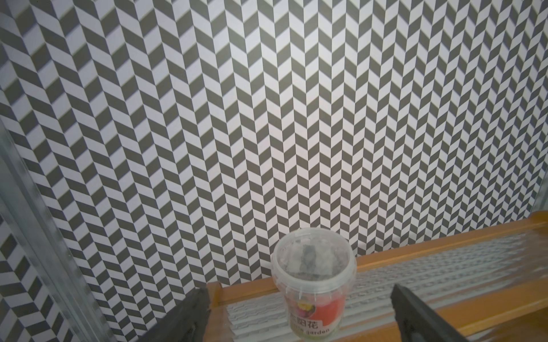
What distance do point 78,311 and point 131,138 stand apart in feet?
1.079

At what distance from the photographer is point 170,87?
31.1cm

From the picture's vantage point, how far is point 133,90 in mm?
304

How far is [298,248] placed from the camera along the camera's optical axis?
16.3cm

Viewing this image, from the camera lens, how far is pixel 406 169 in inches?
17.51

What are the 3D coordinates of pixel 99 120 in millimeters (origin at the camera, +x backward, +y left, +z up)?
(-310, 309, 95)

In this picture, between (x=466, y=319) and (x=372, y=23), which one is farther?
(x=372, y=23)

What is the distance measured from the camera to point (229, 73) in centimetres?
31.7

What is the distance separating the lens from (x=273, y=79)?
0.331 metres

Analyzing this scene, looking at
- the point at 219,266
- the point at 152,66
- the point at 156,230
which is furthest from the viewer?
the point at 219,266

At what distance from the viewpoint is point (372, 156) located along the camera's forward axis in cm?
41.9

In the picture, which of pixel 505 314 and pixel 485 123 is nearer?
pixel 505 314

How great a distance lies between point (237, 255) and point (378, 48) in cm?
48.2

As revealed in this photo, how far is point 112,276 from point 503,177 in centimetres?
96.6

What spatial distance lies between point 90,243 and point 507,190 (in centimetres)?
101.0

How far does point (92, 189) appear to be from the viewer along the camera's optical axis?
0.341 meters

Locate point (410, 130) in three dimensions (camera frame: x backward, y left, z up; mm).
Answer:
(-416, -261, 107)
